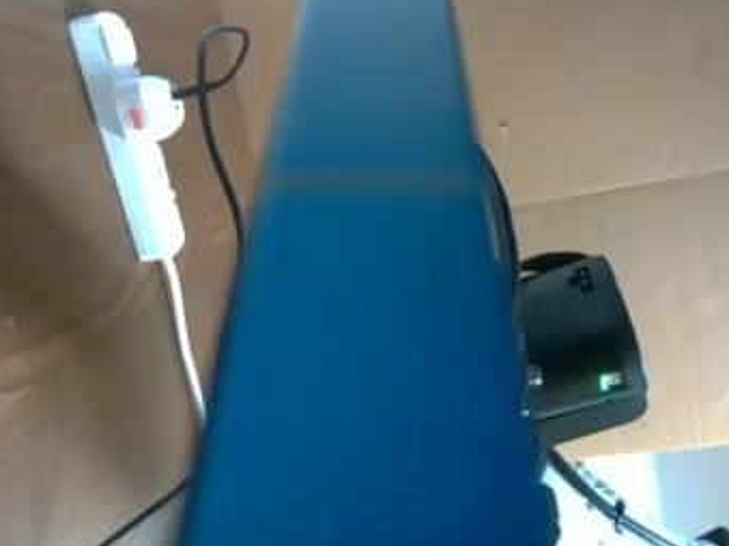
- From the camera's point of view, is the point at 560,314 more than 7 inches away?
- Yep
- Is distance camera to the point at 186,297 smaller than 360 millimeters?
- Nope
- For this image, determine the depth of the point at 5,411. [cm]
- 39.9 centimeters from the camera.
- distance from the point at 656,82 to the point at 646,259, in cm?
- Just about 23.7 centimeters.
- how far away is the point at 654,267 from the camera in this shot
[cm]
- 96.6 centimeters, roughly.
